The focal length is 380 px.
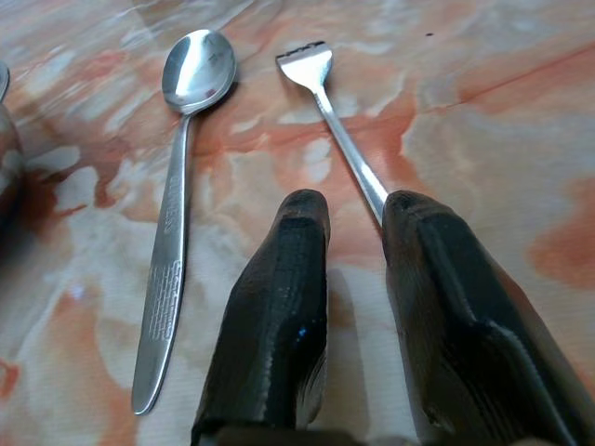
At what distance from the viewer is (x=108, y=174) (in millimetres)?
170

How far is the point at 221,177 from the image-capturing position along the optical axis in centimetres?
14.4

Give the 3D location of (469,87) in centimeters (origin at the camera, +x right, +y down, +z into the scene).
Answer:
(6.6, -4.9, 14.2)

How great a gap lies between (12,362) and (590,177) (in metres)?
0.179

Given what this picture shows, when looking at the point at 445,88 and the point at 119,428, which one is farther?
the point at 445,88

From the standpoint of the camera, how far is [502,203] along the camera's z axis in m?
0.108

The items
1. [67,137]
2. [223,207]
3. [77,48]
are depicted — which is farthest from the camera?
[77,48]

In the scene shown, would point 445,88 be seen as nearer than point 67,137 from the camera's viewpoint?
Yes

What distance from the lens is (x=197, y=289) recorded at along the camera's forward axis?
114 mm

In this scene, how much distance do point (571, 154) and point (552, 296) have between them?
47mm

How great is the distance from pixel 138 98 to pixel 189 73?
5.2 cm

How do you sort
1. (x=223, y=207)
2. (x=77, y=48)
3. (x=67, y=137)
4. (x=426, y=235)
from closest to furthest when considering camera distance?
(x=426, y=235), (x=223, y=207), (x=67, y=137), (x=77, y=48)

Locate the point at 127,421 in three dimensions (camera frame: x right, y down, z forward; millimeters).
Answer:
(-43, 52, 95)

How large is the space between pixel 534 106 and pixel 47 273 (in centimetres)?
18.2

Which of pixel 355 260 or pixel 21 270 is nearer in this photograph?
pixel 355 260

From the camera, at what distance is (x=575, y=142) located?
4.42 inches

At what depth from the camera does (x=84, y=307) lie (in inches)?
4.80

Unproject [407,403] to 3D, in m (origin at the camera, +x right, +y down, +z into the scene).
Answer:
(0.024, 0.041, 0.082)

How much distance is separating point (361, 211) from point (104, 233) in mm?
96

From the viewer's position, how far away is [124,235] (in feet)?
0.451

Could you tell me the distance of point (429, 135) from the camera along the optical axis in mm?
133

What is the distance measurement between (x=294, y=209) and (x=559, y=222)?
0.071 m

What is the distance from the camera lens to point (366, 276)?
103 mm
